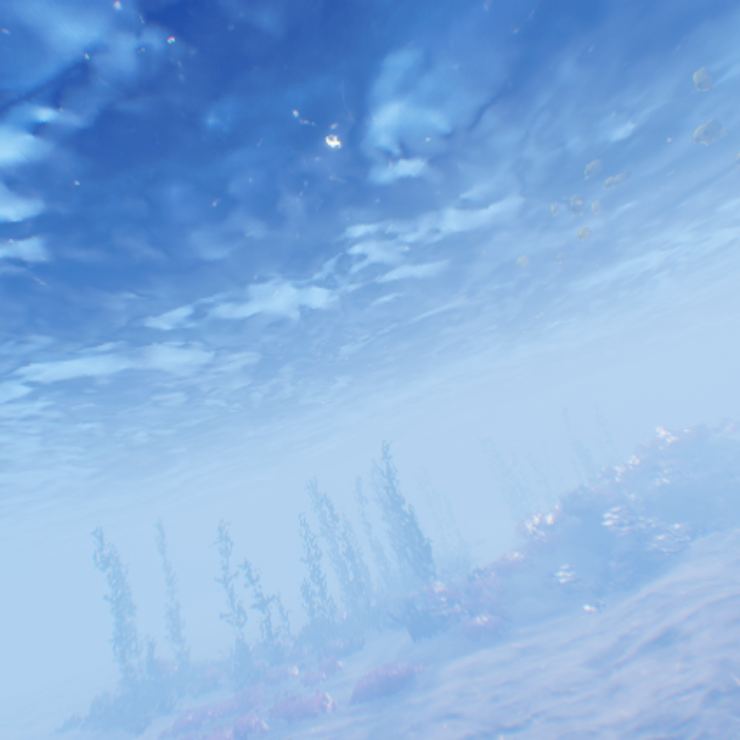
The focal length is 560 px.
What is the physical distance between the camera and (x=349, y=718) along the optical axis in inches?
705

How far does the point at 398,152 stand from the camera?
40.0 feet

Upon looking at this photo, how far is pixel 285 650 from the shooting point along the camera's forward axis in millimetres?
27600

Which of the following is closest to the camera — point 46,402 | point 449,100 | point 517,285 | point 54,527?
point 449,100

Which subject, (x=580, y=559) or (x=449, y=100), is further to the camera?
(x=580, y=559)

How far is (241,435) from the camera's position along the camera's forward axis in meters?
39.0

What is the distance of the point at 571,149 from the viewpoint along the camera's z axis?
15.0 m

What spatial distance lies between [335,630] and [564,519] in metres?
12.4

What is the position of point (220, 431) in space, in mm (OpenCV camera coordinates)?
(-9760, 3894, 35395)

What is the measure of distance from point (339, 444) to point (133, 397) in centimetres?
4333

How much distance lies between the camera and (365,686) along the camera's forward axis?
64.0ft

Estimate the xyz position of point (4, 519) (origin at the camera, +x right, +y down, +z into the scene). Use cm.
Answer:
(-2786, 1127, 4020)

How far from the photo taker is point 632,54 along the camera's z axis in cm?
1188

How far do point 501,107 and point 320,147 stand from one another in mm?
4059

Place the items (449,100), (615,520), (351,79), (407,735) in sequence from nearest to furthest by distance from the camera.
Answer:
1. (351,79)
2. (449,100)
3. (407,735)
4. (615,520)

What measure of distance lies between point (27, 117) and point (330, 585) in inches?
1915

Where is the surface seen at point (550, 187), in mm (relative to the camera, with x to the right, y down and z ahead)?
(5191, -5414, 16806)

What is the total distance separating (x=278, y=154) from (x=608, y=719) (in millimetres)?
13597

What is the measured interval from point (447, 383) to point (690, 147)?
3040cm

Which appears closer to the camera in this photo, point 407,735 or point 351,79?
point 351,79

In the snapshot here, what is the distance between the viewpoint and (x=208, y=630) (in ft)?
151

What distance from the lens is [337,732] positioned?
17071 mm

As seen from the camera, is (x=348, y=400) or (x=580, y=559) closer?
(x=580, y=559)
